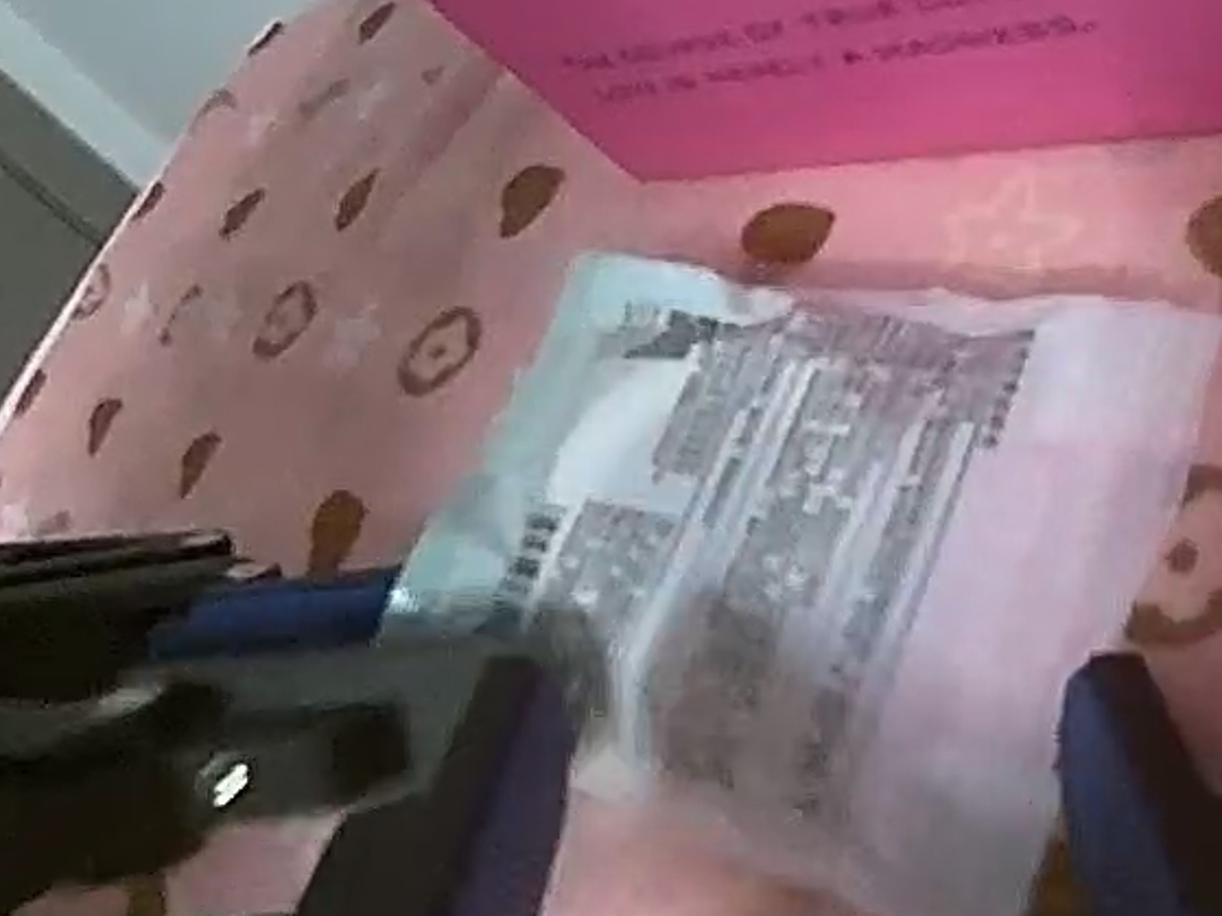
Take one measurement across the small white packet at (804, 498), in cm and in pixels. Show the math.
Real size: about 6.2 cm
Opposite edges: (689, 803), (881, 296)
Size in the image = sqrt((881 - 689)^2 + (803 - 296)^2) = 542 px
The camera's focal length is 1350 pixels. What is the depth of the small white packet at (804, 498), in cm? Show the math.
Depth = focal length * real size / size in the image = 1350 * 6.2 / 542 = 15.4 cm
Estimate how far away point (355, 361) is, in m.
0.27
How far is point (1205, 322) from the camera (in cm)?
14.2
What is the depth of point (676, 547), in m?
0.15
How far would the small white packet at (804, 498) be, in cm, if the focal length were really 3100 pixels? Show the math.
Depth = focal length * real size / size in the image = 3100 * 6.2 / 542 = 35.5 cm
